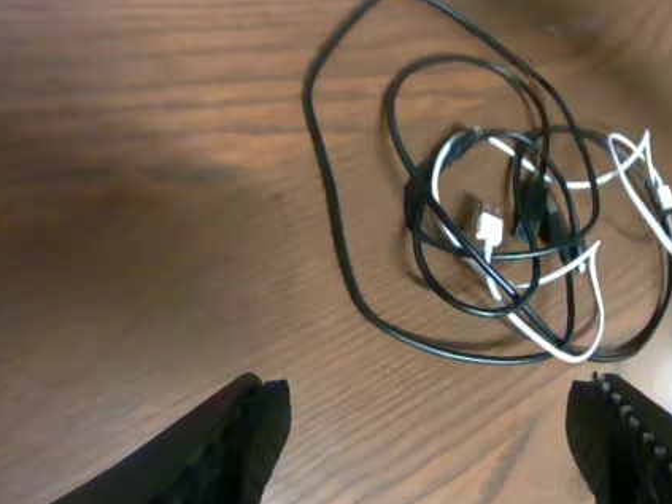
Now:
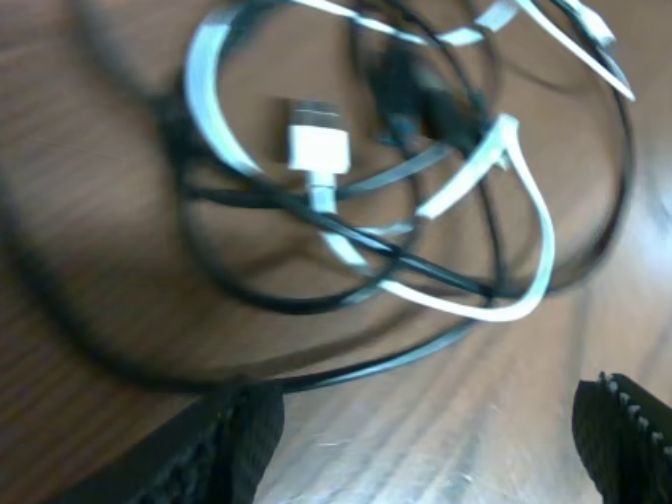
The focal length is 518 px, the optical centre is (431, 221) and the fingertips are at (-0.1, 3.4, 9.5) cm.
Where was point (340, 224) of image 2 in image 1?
[493, 271]
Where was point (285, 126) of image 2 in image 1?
[468, 211]
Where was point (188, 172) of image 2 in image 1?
[417, 220]
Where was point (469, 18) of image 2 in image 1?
[585, 173]
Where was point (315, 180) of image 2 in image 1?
[487, 246]
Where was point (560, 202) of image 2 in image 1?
[611, 308]
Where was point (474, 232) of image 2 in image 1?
[558, 305]
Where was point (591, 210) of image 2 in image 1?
[632, 320]
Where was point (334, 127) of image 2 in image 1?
[497, 217]
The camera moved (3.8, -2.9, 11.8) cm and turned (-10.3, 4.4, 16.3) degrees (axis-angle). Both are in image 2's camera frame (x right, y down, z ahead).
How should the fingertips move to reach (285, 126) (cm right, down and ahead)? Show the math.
In image 1: (468, 211)
Lens distortion: small
Without the rotation = (468, 211) rotated by (10.3, -4.4, -16.3) degrees = (411, 113)
Parallax in x = 411 - 285 = 126 px
Pixels from centre = 411 - 431 = -20 px
Depth = (focal length * move right - pixels from centre * move ahead) / parallax = (518 * 3.8 - (-20) * 11.8) / 126 = (1968.4 - (-236)) / 126 = 2204.4 / 126 = 17.5 cm
Right of the camera = (x - centre x) * depth / focal length = (285 - 431) * 17.5 / 518 = -4.9 cm
Down from the camera = (y - centre y) * depth / focal length = (126 - 221) * 17.5 / 518 = -3.2 cm
From the fingertips = (right, down, depth) - fingertips = (-4.9, -3.2, 17.5) - (-0.1, 3.4, 9.5) = (-4.8, -6.6, 8.0) cm
Between the fingers? no
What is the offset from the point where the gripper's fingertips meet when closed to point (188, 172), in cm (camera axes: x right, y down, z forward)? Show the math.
In image 1: (417, 220)
Lens distortion: small
Without the rotation = (417, 220) rotated by (10.3, -4.4, -16.3) degrees = (364, 137)
Parallax in x = 364 - 188 = 176 px
Pixels from centre = 364 - 431 = -67 px
Depth = (focal length * move right - pixels from centre * move ahead) / parallax = (518 * 3.8 - (-67) * 11.8) / 176 = (1968.4 - (-790.6)) / 176 = 2759 / 176 = 15.7 cm
Right of the camera = (x - centre x) * depth / focal length = (188 - 431) * 15.7 / 518 = -7.4 cm
Down from the camera = (y - centre y) * depth / focal length = (172 - 221) * 15.7 / 518 = -1.5 cm
From the fingertips = (right, down, depth) - fingertips = (-7.4, -1.5, 15.7) - (-0.1, 3.4, 9.5) = (-7.3, -4.9, 6.2) cm
Between the fingers? no
